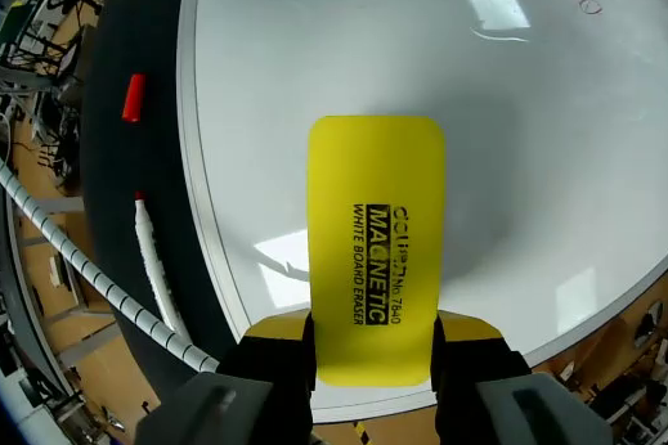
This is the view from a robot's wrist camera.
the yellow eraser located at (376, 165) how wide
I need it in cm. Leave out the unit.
4.3

